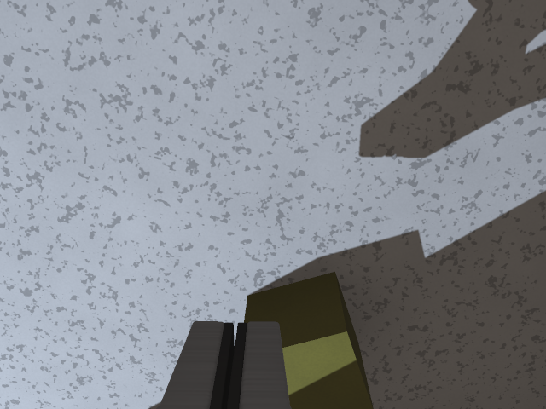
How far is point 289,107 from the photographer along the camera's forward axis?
153mm

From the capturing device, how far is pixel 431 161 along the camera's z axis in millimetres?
159

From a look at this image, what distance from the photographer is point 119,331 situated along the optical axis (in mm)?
191

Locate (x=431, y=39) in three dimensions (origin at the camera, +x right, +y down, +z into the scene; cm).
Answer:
(5.1, -5.3, 14.4)

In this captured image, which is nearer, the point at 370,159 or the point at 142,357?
the point at 370,159

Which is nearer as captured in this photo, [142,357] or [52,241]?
[52,241]

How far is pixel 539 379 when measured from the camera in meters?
0.195

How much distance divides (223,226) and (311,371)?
0.202ft

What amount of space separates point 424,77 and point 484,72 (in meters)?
0.019

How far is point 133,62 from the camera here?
149 millimetres

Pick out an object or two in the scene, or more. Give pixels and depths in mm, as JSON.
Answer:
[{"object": "block", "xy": [315, 343], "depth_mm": 145}]

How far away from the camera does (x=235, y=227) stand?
17.1cm

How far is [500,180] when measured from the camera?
16.1 cm

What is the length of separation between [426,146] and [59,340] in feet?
0.563

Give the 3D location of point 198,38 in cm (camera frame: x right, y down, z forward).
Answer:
(-2.4, -5.4, 14.5)

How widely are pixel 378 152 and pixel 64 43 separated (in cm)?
11.2

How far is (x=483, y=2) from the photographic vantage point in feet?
0.456

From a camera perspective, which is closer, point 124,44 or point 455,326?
point 124,44
